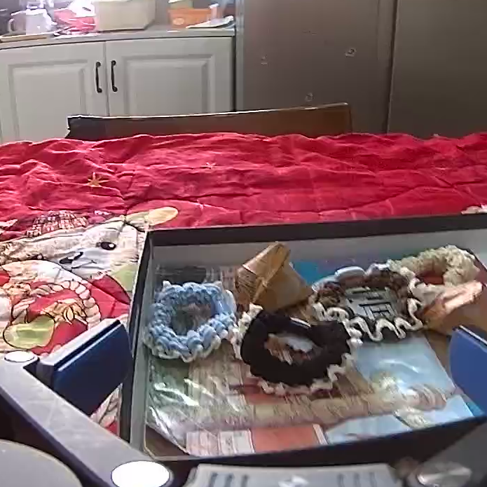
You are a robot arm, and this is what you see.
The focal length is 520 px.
If the black scrunchie at <329, 338> slid sideways at a constant speed, which way, right or left, would get it out of the photo later? -> Left
Suppose the black scrunchie at <329, 338> stays put and the blue scrunchie at <201, 341> gets nudged toward it. Seen from the camera, does the blue scrunchie at <201, 341> slide right or left? -> Right
